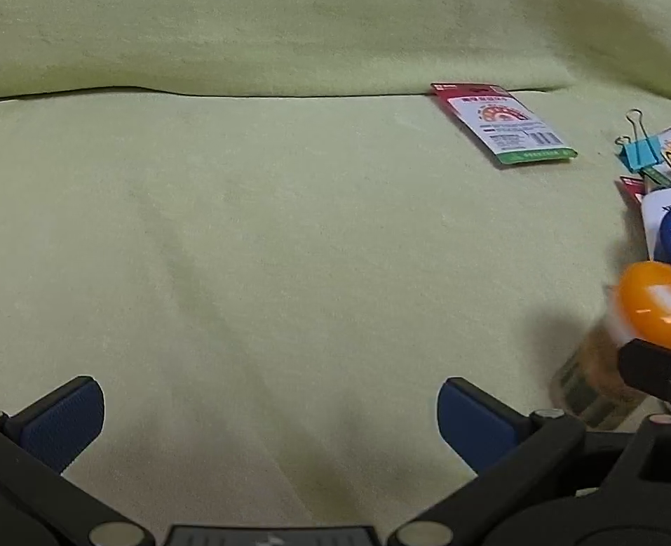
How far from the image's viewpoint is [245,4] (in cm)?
35.3

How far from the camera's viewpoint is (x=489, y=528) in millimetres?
66

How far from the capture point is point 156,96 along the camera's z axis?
0.394m

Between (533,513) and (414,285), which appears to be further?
(414,285)

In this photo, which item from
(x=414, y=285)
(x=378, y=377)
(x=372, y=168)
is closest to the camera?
(x=378, y=377)

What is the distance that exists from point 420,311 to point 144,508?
0.525ft

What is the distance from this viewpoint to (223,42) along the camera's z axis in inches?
14.64

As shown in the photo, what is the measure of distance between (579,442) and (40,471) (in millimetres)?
96

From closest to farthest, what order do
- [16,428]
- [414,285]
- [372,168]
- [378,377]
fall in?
[16,428], [378,377], [414,285], [372,168]

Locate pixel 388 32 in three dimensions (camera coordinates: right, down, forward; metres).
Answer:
(0.047, -0.191, 0.387)

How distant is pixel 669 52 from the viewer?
0.408 m

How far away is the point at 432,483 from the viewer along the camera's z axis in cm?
20.3

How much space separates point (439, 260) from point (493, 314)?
0.044 metres

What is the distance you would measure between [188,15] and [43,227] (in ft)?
0.645

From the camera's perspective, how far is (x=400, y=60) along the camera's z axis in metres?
0.404

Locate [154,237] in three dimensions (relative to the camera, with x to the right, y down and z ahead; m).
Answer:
(-0.102, -0.020, 0.282)

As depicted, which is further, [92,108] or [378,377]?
[92,108]

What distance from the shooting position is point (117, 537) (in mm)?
59

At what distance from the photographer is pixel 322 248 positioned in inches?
11.28

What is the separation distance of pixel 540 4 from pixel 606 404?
0.343m

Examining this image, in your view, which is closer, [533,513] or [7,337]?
[533,513]

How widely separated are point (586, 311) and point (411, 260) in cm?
10.5

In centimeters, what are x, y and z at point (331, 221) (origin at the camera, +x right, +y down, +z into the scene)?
(-0.2, -3.0, 30.1)
